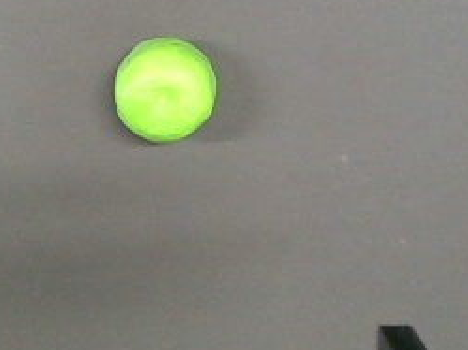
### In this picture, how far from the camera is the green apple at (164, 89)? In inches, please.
Approximately 20.3 in.

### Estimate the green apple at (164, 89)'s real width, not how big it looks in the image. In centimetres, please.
7.5 cm, roughly.

